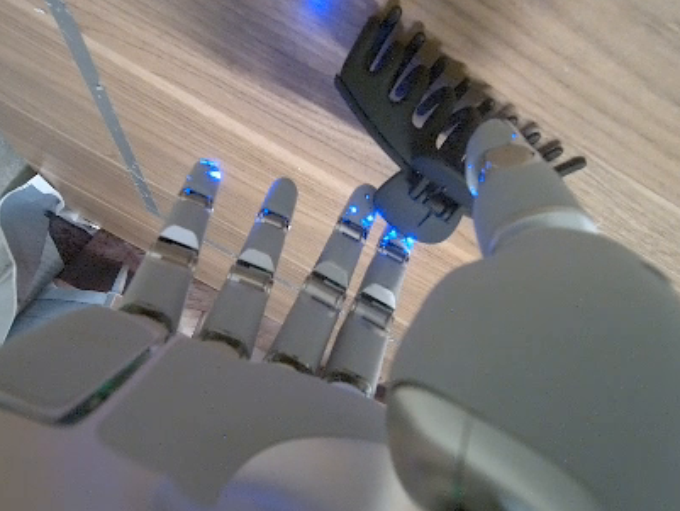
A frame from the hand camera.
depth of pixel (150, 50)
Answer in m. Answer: 0.221 metres
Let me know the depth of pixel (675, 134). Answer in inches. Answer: 5.8 inches
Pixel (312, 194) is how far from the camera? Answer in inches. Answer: 11.0 inches
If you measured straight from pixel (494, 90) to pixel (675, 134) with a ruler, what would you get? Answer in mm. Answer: 64 millimetres
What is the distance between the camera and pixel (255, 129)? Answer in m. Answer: 0.244 metres
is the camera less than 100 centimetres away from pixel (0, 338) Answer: yes
